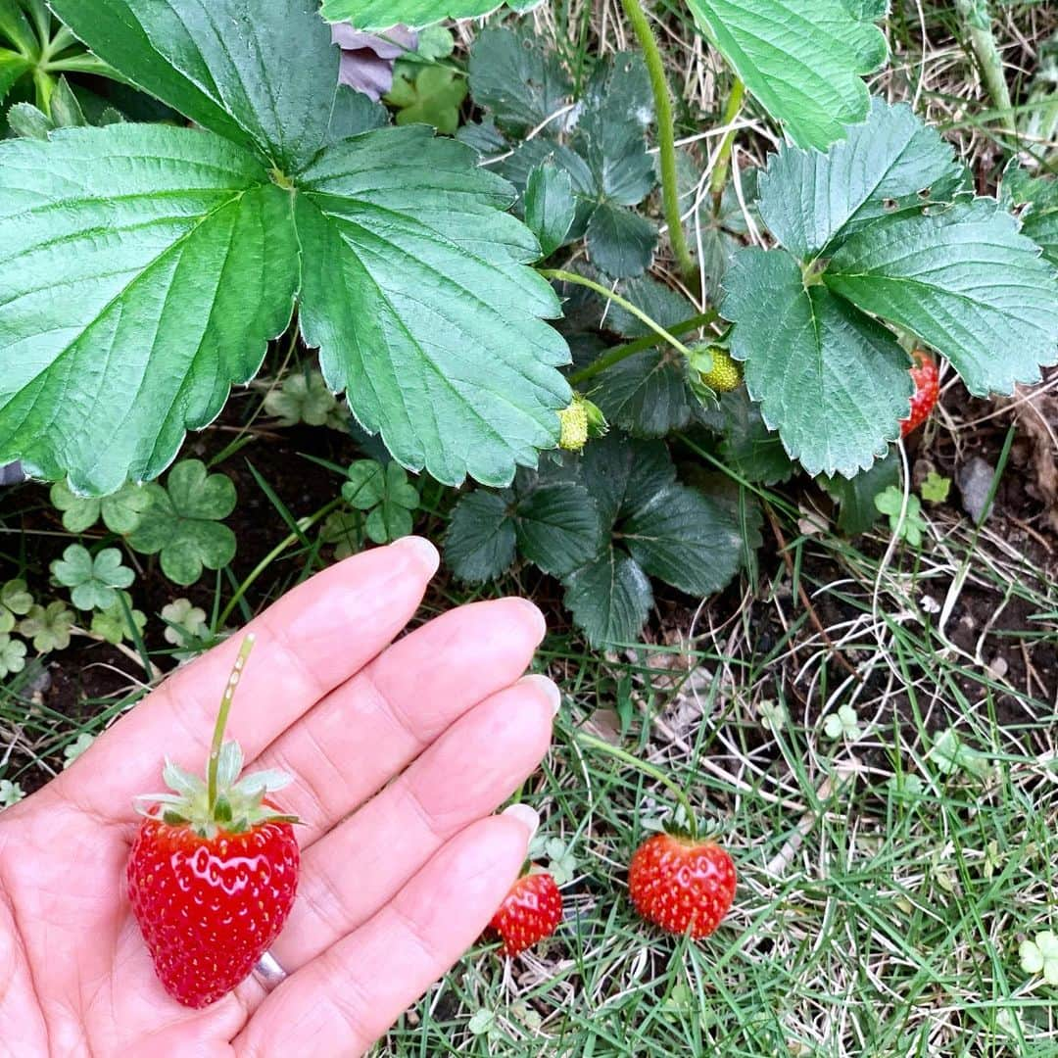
Prompt: How far does the strawberry stem at [223, 718] lie from the point of view of this shot? (Unit: cm) Digits only.
Response: 29.5

Prompt: Set the gripper width for the small red strawberry at [212, 870]: how wide is it? (Unit: cm) Digits only.
Response: 2.9

Prompt: Camera-to-green serrated leaf at [428, 304] range? (Unit: cm) Digits only.
Response: 30.2

